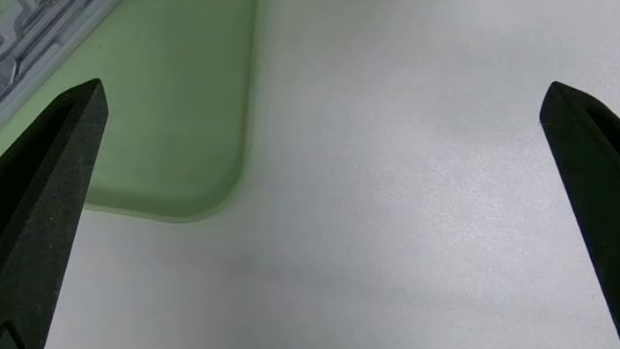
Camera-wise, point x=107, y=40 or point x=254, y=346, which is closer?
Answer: Point x=107, y=40
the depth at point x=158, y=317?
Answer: 28.1 cm
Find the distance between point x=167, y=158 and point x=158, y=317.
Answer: 8.2 cm
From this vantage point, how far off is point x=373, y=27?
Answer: 23.4 cm
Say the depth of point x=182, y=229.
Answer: 26.7 cm
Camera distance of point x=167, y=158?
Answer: 25.5 cm
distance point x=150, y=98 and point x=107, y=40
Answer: 3.1 cm
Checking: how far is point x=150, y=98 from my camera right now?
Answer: 24.8 cm
